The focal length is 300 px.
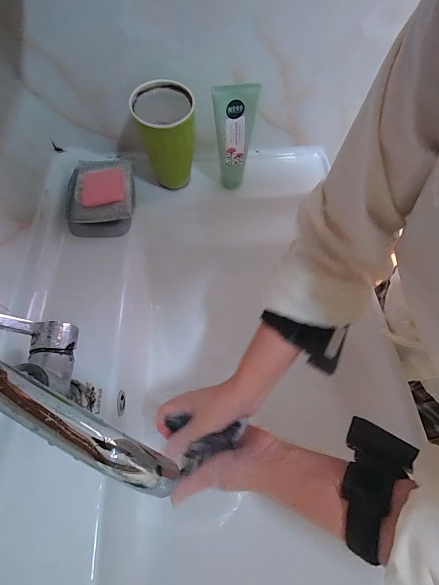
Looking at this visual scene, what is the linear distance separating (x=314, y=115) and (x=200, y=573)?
634mm

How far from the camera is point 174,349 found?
50.0 cm

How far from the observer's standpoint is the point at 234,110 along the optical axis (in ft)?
1.262

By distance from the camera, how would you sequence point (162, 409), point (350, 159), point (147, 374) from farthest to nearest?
1. point (147, 374)
2. point (162, 409)
3. point (350, 159)

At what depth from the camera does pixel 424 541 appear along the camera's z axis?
19.3 cm

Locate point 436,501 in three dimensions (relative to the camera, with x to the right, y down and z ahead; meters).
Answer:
(0.148, 0.142, 0.203)

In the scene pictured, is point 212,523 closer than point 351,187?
No

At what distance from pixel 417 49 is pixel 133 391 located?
0.485m

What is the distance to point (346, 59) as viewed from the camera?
1.324ft

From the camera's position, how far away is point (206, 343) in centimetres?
51.3

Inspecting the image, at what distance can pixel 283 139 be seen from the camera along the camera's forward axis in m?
0.494

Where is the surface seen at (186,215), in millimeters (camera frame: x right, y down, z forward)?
(-52, -122, 473)

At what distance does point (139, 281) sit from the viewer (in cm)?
48.4

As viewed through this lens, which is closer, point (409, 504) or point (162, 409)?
point (409, 504)

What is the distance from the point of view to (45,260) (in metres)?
0.399

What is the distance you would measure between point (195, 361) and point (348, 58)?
0.494m

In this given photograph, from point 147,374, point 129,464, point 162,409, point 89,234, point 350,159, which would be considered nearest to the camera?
point 129,464

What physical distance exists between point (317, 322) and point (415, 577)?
18.9 centimetres

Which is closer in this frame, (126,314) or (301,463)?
(301,463)

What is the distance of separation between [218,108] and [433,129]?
0.267 m

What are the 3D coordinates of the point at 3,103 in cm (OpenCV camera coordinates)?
(-26.5, -23.3, 36.7)

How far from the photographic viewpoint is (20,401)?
0.524 feet

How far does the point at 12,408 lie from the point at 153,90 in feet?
1.289
